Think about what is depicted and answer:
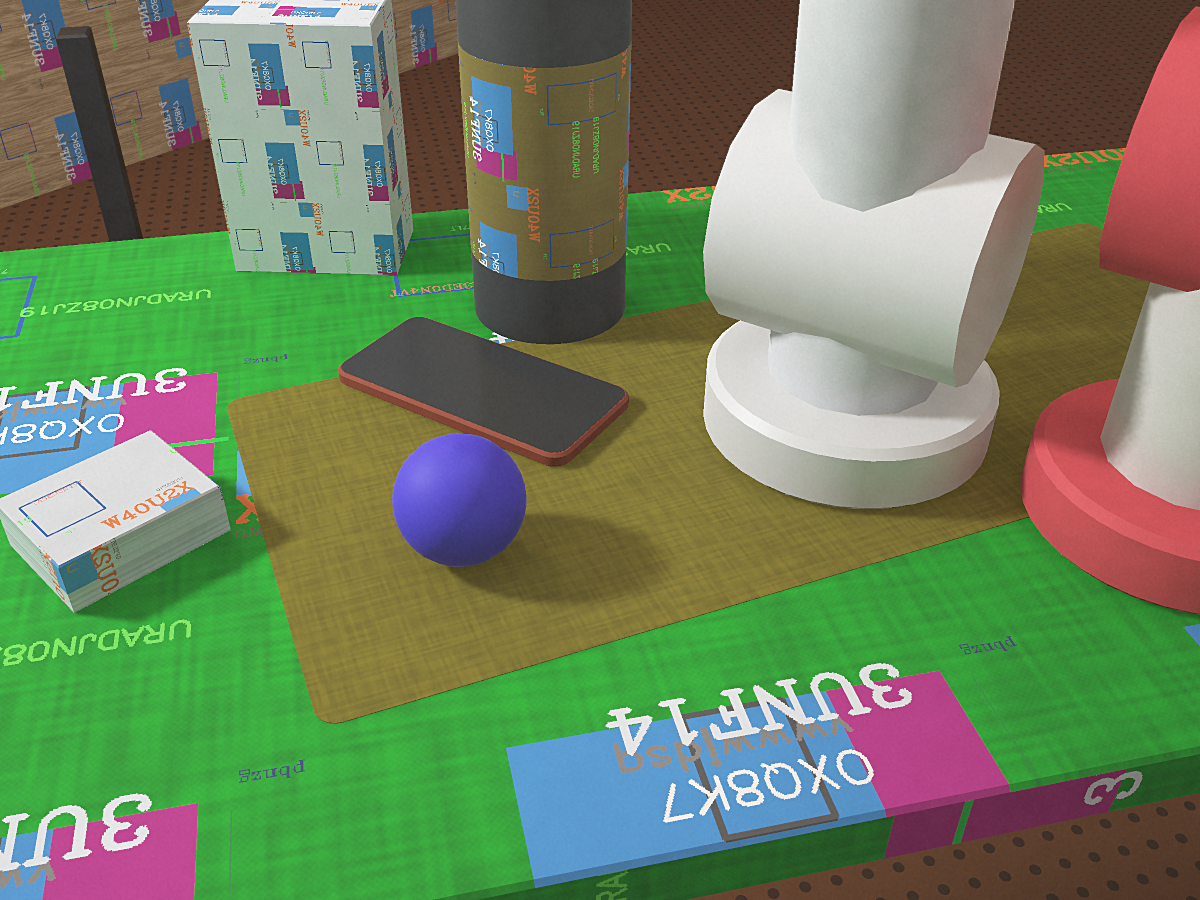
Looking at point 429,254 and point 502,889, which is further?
point 429,254

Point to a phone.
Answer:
(486, 389)

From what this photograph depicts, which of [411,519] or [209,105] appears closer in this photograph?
[411,519]

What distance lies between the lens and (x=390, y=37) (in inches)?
26.93

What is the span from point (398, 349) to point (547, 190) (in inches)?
4.66

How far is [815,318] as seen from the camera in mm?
518

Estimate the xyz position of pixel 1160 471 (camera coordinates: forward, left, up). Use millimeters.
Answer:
(496, -234, -9)

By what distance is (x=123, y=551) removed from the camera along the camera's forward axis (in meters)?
0.495

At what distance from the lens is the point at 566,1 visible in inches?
21.70

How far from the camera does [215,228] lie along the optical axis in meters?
2.850

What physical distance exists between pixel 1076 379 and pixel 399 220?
402mm

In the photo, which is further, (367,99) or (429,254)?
(429,254)

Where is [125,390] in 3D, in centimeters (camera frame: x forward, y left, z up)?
(62.2, 24.9, 3.1)

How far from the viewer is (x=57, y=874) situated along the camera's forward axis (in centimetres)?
39.4

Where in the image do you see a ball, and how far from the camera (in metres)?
(459, 500), 0.478 metres

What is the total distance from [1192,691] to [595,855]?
24.4 centimetres

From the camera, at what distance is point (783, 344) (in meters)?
0.555

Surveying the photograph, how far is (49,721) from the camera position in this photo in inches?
17.53

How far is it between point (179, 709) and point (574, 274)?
30.6 centimetres
